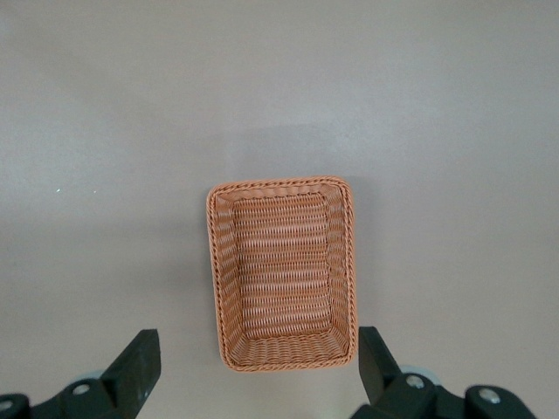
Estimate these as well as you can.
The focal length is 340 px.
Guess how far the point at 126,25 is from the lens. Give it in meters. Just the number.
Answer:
0.582
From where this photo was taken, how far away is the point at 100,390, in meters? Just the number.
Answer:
0.103
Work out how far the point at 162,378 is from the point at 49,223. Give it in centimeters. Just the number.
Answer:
36.7
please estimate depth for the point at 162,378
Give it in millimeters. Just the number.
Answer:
656
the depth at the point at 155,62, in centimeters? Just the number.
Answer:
59.0
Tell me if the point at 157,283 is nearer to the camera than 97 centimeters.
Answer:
Yes
